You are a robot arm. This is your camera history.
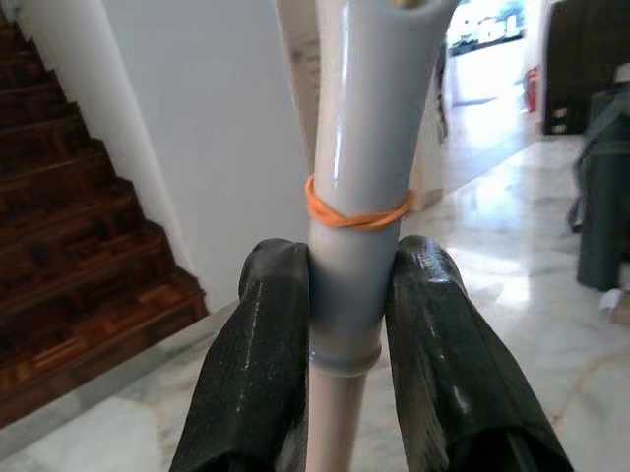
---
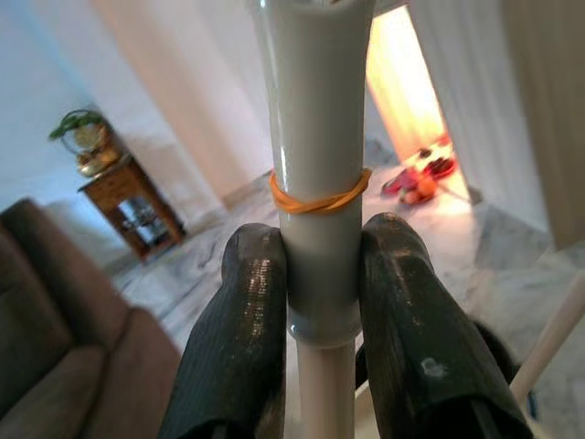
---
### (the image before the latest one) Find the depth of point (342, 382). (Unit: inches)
~4.1 inches

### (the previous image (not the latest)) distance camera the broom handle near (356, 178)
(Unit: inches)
~3.1 inches

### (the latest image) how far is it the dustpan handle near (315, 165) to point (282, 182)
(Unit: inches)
~0.4 inches

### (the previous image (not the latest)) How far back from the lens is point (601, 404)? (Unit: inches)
~36.6 inches

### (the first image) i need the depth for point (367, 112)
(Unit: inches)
~2.8 inches

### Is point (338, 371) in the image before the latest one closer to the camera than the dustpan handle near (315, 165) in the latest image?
No

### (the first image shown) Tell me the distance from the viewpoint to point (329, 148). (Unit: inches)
~3.0 inches

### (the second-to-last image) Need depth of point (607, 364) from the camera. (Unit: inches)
~39.2 inches

